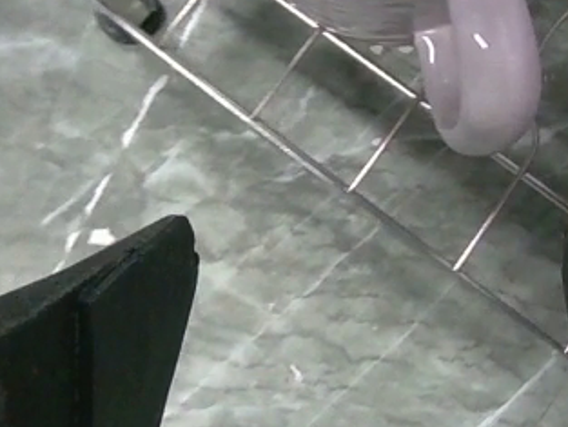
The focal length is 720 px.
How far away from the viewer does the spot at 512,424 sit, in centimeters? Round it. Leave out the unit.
24
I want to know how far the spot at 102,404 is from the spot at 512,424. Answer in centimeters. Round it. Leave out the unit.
17
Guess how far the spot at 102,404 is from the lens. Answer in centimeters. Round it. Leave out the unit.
12
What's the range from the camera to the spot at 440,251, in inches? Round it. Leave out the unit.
10
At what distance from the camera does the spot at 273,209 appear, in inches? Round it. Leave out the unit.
10
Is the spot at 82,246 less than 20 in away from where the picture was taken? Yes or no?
Yes
